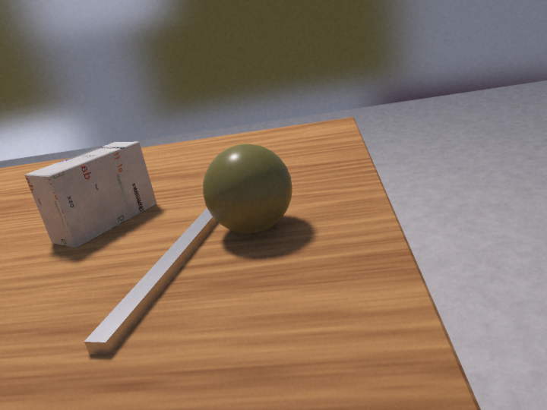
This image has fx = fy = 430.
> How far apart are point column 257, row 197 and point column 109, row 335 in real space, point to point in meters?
0.124
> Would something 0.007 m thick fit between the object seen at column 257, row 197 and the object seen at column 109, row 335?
yes
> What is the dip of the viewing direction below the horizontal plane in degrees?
22
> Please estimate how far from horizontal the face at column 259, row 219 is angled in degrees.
65
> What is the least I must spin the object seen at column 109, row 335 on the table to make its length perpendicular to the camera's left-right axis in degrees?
18
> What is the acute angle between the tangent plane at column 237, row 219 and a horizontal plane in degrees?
71
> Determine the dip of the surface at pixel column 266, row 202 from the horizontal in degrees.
89
